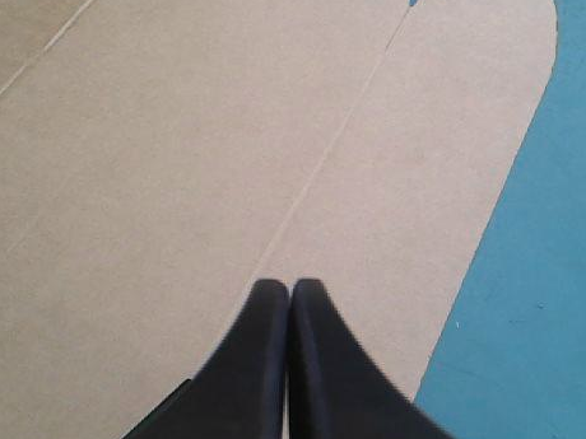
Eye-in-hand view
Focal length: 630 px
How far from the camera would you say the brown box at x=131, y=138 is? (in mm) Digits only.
366
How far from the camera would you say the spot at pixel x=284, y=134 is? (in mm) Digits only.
376
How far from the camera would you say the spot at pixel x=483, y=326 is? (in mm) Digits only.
347
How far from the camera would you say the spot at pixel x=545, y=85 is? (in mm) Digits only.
405
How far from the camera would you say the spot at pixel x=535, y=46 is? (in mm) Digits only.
415
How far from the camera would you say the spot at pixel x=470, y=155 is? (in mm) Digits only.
382
